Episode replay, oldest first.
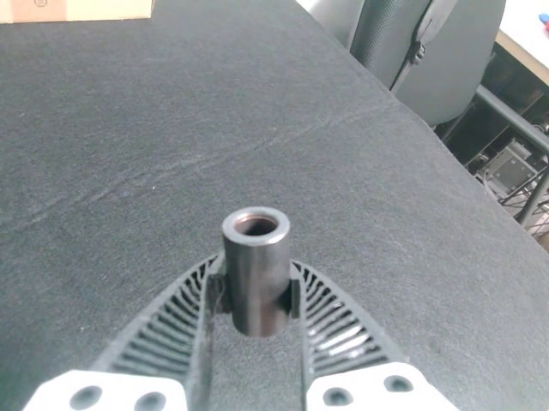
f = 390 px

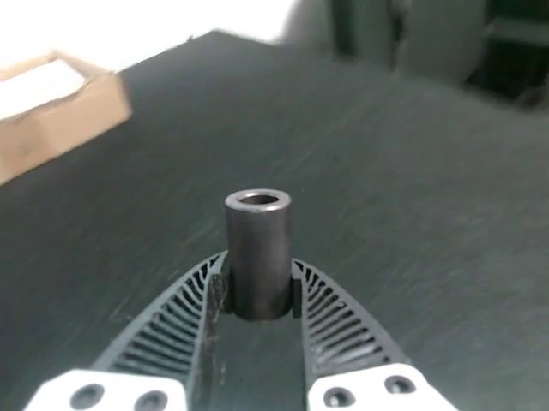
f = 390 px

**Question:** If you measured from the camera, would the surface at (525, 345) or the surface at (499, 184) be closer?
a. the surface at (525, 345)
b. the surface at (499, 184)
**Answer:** a. the surface at (525, 345)

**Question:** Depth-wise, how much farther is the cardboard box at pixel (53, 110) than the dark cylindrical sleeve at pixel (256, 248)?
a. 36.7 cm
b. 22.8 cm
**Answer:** b. 22.8 cm

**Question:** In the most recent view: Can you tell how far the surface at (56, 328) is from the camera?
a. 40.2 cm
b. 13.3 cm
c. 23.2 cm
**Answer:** c. 23.2 cm

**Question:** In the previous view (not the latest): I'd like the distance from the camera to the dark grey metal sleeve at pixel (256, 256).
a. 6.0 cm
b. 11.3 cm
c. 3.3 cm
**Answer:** b. 11.3 cm

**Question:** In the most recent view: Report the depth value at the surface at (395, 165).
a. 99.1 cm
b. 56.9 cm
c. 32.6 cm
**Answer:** c. 32.6 cm

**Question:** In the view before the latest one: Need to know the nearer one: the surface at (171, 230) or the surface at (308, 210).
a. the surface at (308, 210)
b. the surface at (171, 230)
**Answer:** b. the surface at (171, 230)

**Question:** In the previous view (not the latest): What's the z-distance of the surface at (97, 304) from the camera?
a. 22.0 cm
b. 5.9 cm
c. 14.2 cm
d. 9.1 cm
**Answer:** a. 22.0 cm

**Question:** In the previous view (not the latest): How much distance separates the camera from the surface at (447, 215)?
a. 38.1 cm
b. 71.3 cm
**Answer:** a. 38.1 cm

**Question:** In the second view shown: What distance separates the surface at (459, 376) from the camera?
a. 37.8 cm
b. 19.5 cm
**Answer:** b. 19.5 cm

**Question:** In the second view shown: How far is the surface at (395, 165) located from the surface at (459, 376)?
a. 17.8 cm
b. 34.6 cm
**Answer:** a. 17.8 cm

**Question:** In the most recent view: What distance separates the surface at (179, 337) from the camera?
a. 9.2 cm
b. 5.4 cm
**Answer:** a. 9.2 cm

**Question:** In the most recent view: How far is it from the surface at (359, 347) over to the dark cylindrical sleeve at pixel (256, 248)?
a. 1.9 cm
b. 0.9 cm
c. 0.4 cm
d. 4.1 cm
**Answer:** d. 4.1 cm

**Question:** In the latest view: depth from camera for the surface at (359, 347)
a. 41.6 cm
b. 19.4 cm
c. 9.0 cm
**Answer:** c. 9.0 cm

